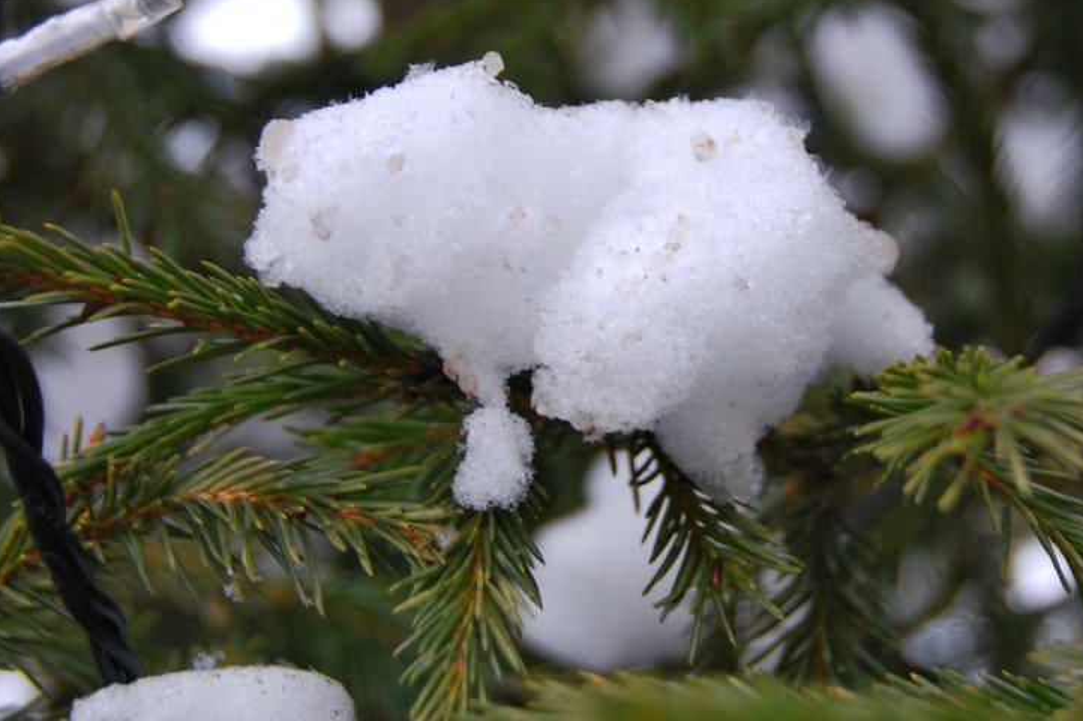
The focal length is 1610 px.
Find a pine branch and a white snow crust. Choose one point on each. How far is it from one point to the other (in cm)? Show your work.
Pine branch: at (702, 546), depth ≈ 20.7 cm
White snow crust: at (582, 264), depth ≈ 20.6 cm
Gap in the image plane ≈ 3.9 cm
Depth gap = 20.7 − 20.6 = 0.1 cm
Straight-line distance = √(gap in the image plane² + depth gap²) = √(3.9² + 0.1²) = 3.9 cm
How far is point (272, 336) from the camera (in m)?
0.211
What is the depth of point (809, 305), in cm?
21.1
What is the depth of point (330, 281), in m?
0.205
